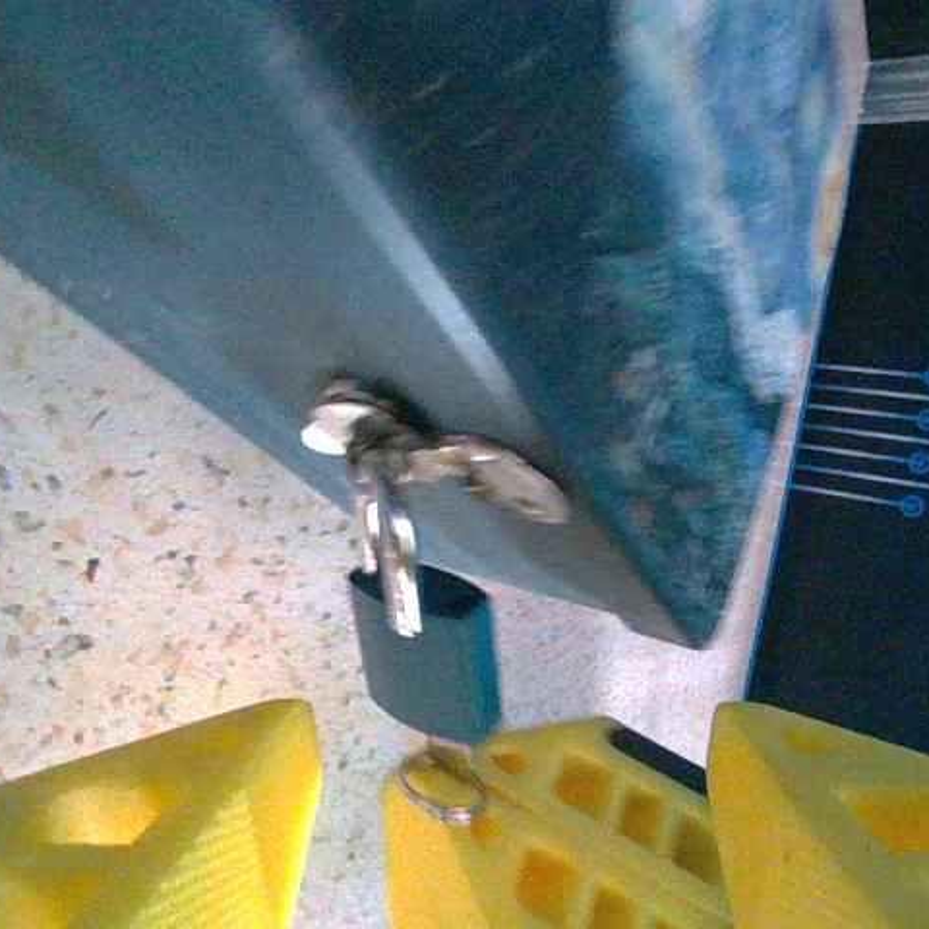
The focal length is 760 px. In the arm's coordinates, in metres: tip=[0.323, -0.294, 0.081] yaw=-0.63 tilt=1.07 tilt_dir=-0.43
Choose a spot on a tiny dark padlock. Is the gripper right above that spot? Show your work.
Tiny dark padlock: at (430, 678)
Spot straight below the gripper: (152, 608)
Offset right in the image ≈ 0.012 m
Offset up in the image ≈ -0.004 m
Image right, in the arm's axes = (cos(yaw), sin(yaw)) = (cos(-0.63), sin(-0.63)) = (0.808, -0.589)
Image up, in the arm's axes = (-sin(yaw), cos(yaw)) = (0.589, 0.808)
Move = offset right * image right + offset up * image up = 0.012 * (0.808, -0.589) + (-0.004) * (0.589, 0.808) = (0.007, -0.010) m
Target = tip + move = (0.323, -0.294) + (0.007, -0.010) = (0.330, -0.304) m
Distance to move = sqrt(0.007^2 + (-0.010)^2) = 0.012 m
Lined up (within 0.02 m)? 0.012 < 0.02, so yes
